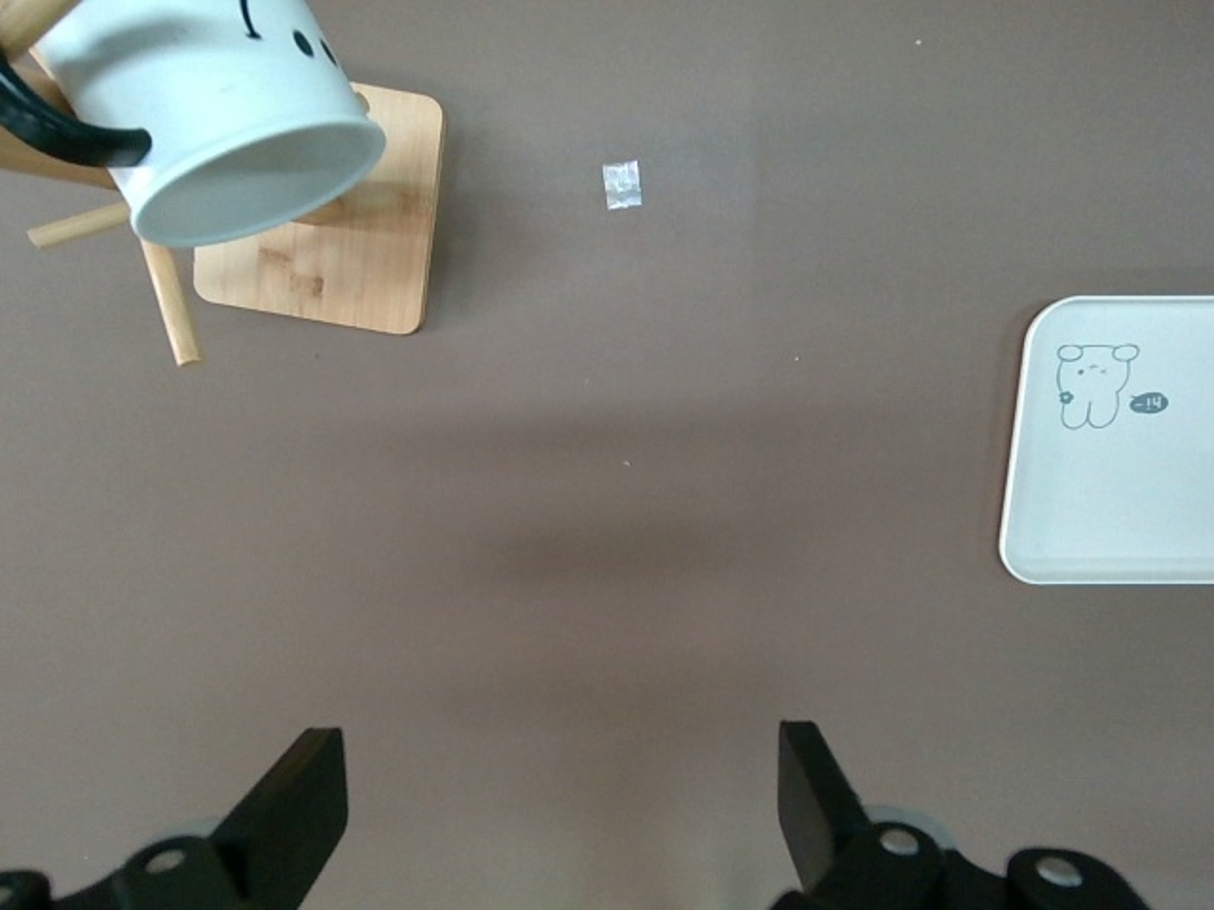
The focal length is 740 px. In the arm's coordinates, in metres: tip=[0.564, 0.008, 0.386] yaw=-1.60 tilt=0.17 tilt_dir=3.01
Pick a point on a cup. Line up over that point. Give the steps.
Cup: pixel (228, 114)
Where the gripper would land: (607, 410)
Error right in the picture ~ -0.112 m
Error up in the picture ~ 0.152 m
Picture right, in the arm's axes = (cos(yaw), sin(yaw)) = (cos(-1.60), sin(-1.60)) = (-0.029, -1.000)
Picture up, in the arm's axes = (-sin(yaw), cos(yaw)) = (1.000, -0.029)
Move = error right * picture right + error up * picture up = -0.112 * (-0.029, -1.000) + 0.152 * (1.000, -0.029) = (0.155, 0.108) m
New position = tip + move = (0.564, 0.008) + (0.155, 0.108) = (0.719, 0.116) m
Distance to move = sqrt(0.155**2 + 0.108**2) = 0.189 m
Lined up already (within 0.02 m)? 0.189 >= 0.02, so no
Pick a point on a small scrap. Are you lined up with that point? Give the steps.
Small scrap: pixel (625, 184)
Where the gripper would land: (607, 410)
Error right in the picture ~ 0.014 m
Error up in the picture ~ 0.157 m
Picture right, in the arm's axes = (cos(yaw), sin(yaw)) = (cos(-1.60), sin(-1.60)) = (-0.029, -1.000)
Picture up, in the arm's axes = (-sin(yaw), cos(yaw)) = (1.000, -0.029)
Move = error right * picture right + error up * picture up = 0.014 * (-0.029, -1.000) + 0.157 * (1.000, -0.029) = (0.157, -0.019) m
New position = tip + move = (0.564, 0.008) + (0.157, -0.019) = (0.721, -0.011) m
Distance to move = sqrt(0.157**2 + (-0.019)**2) = 0.158 m
Lined up (within 0.02 m)? 0.158 >= 0.02, so no
